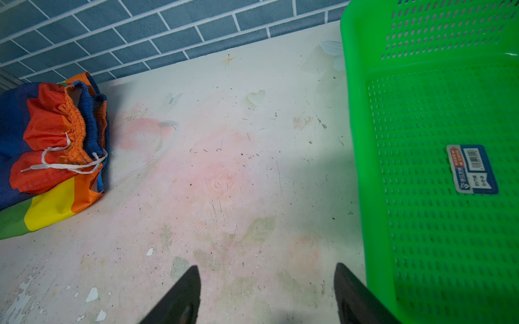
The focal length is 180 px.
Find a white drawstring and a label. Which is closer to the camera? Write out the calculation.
White drawstring: at (74, 168), depth: about 32.8 cm
Label: at (473, 174), depth: about 19.9 cm
Compare the depths: 19.9 < 32.8
Closer: label
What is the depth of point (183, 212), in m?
0.277
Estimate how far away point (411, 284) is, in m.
0.177
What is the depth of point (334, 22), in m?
0.357
